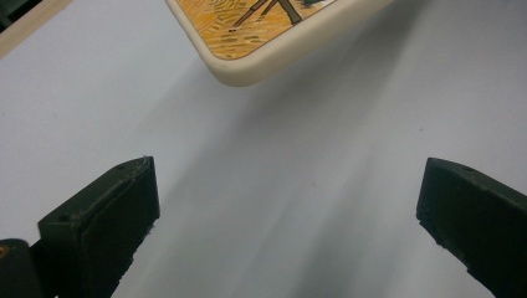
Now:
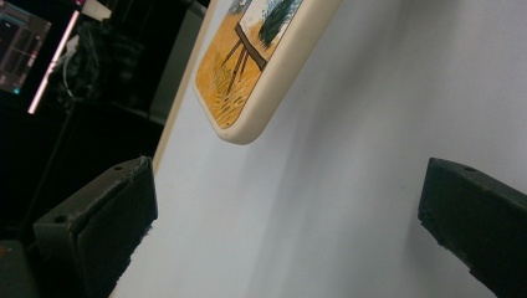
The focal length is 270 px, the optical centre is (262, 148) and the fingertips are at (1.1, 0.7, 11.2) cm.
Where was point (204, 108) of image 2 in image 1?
[183, 25]
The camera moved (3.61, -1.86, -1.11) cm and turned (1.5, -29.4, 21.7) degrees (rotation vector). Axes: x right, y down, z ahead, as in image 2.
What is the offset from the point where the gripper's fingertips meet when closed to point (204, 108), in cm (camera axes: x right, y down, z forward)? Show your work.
Match in image 1: (183, 25)
Lens distortion: small
Corrected for the turn = (183, 25) rotated by (-1.5, 29.4, -21.7) degrees = (285, 50)
Disparity in x = 285 - 204 = 81 px
Pixels from centre = 285 - 262 = 23 px
Depth = (focal length · move right - pixels from centre · move ahead) / disparity = (270 · 3.61 - 23 · (-1.11)) / 81 = (974.7 - (-25.53)) / 81 = 1000.23 / 81 = 12.3 cm
Right of the camera = (x - centre x) · depth / focal length = (204 - 262) · 12.3 / 270 = -2.6 cm
Down from the camera = (y - centre y) · depth / focal length = (108 - 148) · 12.3 / 270 = -1.8 cm
Offset = (right, down, depth) - fingertips = (-2.6, -1.8, 12.3) - (1.1, 0.7, 11.2) = (-3.7, -2.5, 1.1) cm
Is that point where the fingertips would close? no
